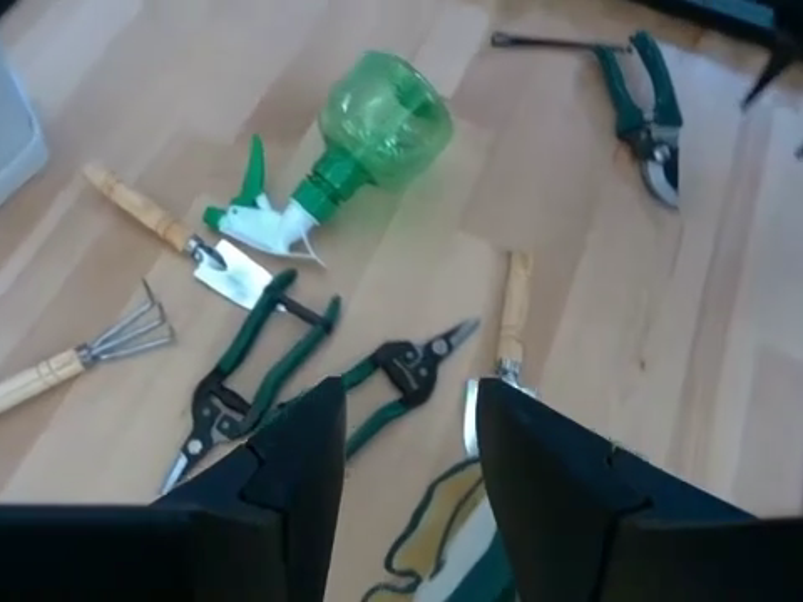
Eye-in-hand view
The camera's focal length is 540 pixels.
[INFO] L/R offset from the jaws to the small wooden-handled trowel near x=163, y=226: 15 centimeters to the left
[INFO] end effector lateral offset to the wooden-handled rake near x=46, y=377: 21 centimeters to the left
[INFO] camera range to the wooden-handled rake near x=46, y=377: 34 centimeters
[INFO] forward distance from fingertips along the approach axis to the small wooden-handled trowel near x=163, y=226: 28 centimeters
